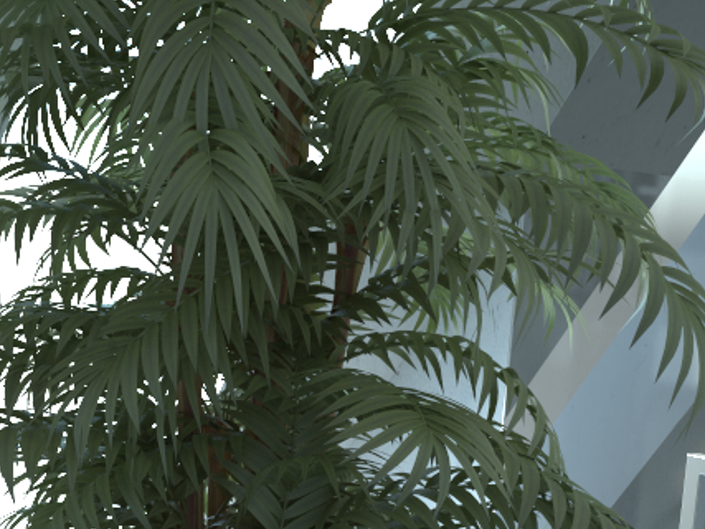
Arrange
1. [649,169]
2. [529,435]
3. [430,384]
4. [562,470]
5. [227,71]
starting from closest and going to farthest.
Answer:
[227,71], [562,470], [649,169], [529,435], [430,384]

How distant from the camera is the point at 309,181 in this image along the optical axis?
1.32m

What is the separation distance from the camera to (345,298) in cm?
160

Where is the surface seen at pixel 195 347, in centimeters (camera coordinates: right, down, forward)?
(-15, 8, 135)

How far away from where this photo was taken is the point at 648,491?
2.68 meters

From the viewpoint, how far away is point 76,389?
1.34 metres

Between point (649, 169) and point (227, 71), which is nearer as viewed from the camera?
point (227, 71)

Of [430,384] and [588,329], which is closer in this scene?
[588,329]

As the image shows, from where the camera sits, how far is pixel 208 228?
1.17 metres

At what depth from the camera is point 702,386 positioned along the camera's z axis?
51.2 inches

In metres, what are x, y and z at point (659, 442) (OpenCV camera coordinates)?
(0.56, 0.32, 2.67)

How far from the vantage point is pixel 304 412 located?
5.16ft

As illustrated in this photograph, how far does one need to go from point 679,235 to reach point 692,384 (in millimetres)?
269

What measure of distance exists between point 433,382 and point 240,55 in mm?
2008

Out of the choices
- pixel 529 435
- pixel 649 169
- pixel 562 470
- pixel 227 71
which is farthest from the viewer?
pixel 529 435

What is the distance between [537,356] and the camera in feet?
9.63

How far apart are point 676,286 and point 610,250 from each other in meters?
0.07

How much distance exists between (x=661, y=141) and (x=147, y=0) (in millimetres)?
1538

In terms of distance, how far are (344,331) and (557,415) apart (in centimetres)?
136

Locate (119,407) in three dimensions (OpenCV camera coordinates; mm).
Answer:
(-240, 147, 1495)

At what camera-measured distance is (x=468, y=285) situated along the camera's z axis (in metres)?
1.48

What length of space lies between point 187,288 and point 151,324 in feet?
0.62

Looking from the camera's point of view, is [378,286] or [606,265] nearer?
[606,265]
